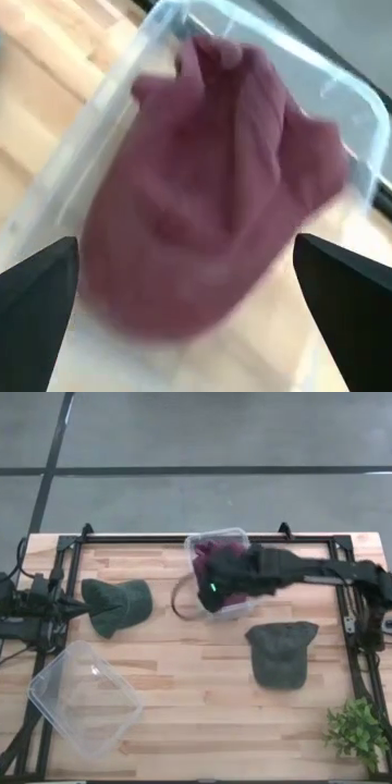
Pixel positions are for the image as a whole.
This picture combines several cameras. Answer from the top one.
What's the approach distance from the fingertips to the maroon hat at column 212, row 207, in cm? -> 13.1 cm
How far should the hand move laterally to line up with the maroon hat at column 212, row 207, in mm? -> Right by 24 mm
